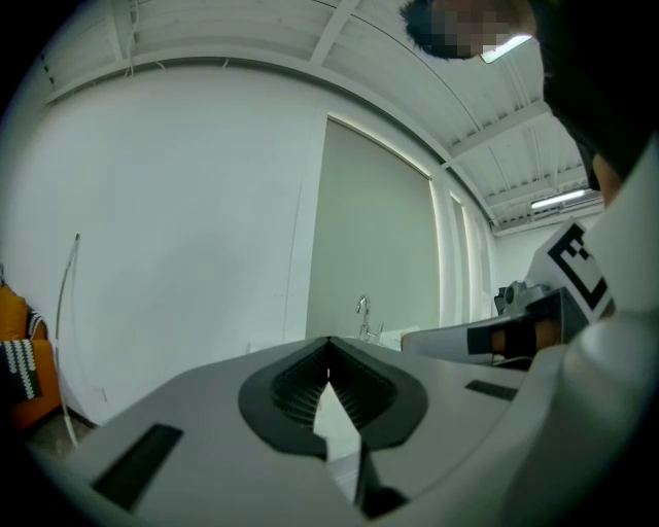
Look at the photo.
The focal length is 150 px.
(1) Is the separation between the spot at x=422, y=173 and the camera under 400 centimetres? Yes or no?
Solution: yes
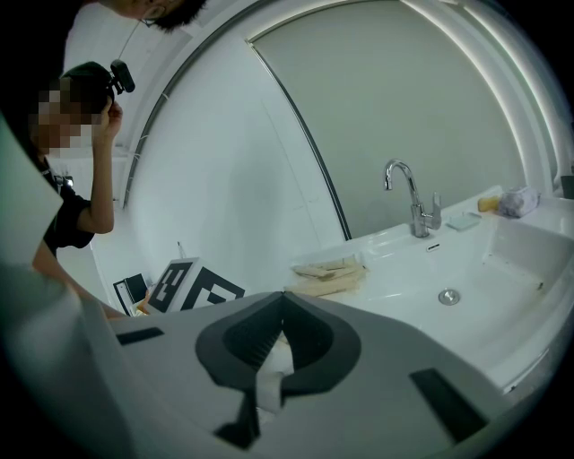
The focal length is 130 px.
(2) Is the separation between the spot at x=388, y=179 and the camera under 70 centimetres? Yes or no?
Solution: yes
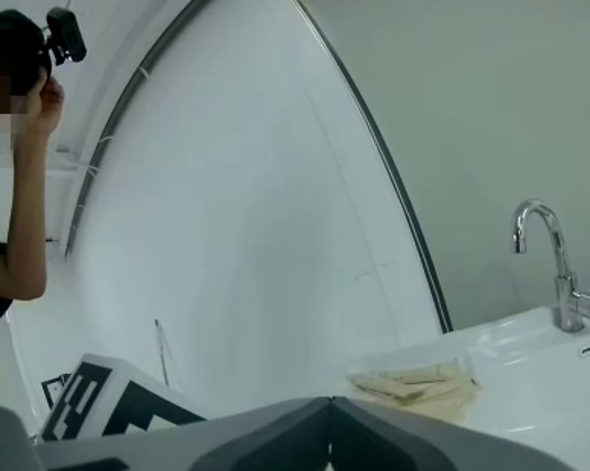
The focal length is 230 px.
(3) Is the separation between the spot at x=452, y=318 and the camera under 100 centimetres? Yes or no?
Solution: yes
